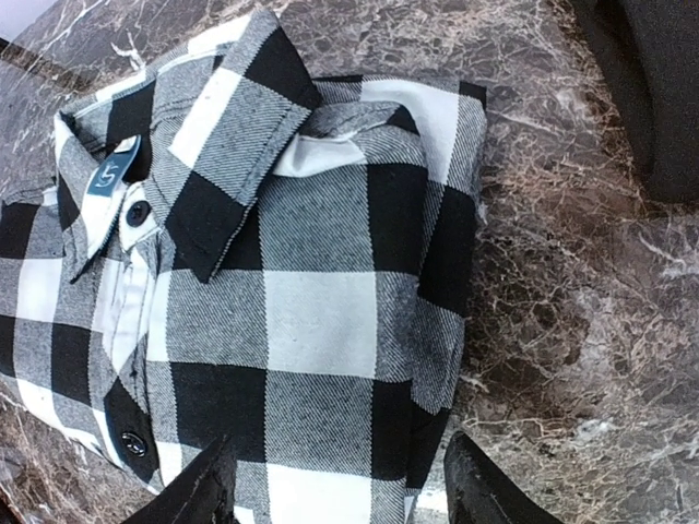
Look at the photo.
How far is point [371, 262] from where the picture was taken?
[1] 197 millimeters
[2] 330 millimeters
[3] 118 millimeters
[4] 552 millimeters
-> 3
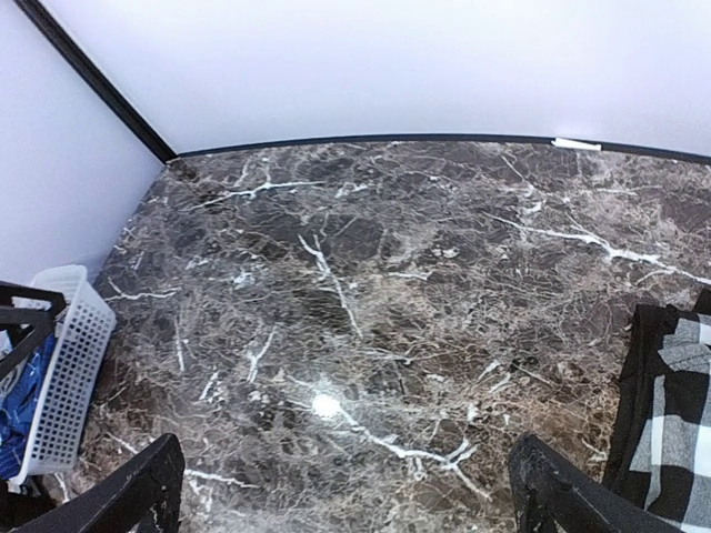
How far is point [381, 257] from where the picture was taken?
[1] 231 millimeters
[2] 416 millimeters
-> 2
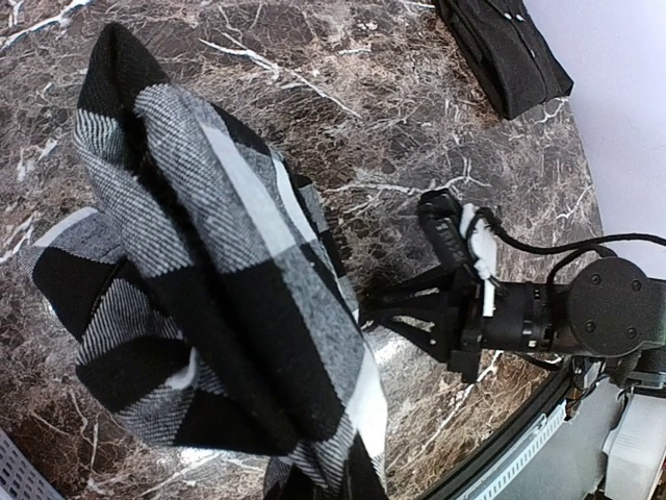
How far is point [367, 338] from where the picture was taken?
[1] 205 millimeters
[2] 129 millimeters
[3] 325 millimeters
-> 3
